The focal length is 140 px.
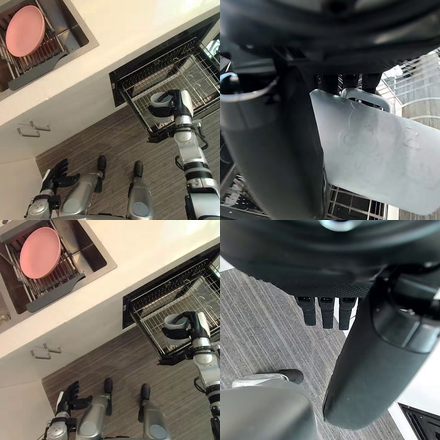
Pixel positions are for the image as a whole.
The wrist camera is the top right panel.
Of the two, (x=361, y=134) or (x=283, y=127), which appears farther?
(x=361, y=134)

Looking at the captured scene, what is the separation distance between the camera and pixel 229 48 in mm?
51

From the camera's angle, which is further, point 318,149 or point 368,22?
point 318,149

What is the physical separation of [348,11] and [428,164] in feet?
0.314

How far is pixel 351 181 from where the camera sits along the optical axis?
84mm

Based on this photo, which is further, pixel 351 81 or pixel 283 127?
pixel 351 81

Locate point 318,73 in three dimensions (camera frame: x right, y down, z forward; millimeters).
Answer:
(-7, -21, 81)

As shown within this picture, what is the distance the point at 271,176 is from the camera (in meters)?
0.056

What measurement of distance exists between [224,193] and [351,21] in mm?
324

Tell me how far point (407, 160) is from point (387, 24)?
78 mm

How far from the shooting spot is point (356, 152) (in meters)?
0.087

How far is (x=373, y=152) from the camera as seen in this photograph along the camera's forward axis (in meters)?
0.086

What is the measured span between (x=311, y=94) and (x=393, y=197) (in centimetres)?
9.2

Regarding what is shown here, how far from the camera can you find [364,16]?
4.2 centimetres

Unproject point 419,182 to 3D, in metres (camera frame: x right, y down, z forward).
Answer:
(0.055, 0.045, 0.080)

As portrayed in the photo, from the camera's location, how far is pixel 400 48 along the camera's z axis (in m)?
0.052

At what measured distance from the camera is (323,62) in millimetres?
60
